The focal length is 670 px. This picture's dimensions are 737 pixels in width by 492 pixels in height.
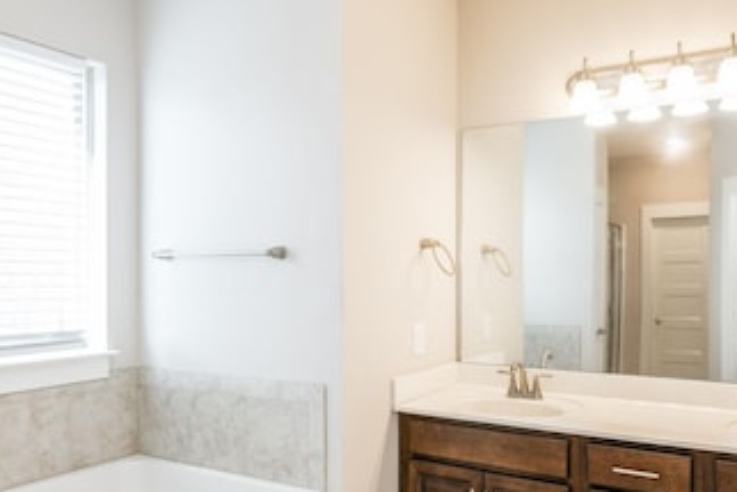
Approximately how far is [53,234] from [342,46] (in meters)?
1.30

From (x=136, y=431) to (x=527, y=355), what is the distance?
5.38ft

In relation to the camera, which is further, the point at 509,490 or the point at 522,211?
the point at 522,211

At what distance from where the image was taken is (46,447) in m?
2.39

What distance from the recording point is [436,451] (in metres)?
2.36

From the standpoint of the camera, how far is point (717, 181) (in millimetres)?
2440

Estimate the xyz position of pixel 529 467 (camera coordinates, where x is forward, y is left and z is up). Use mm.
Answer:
(2151, -542, -746)

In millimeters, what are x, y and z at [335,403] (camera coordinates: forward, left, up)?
(2192, 107, -531)

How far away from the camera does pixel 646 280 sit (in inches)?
99.6

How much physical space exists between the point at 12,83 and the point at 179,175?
630 mm

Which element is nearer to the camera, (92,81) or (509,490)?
(509,490)

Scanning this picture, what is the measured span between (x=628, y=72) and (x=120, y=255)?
2.11 m

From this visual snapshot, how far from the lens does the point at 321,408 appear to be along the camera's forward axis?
2208mm

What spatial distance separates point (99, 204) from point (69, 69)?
0.51 meters

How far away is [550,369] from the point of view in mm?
2686

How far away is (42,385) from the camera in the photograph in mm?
2391

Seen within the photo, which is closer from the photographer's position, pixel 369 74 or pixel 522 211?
pixel 369 74

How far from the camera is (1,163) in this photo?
2431mm

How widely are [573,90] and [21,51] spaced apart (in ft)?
6.73

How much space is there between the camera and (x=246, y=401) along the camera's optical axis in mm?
2389

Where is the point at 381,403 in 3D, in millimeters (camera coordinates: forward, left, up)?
(2397, -49, -582)
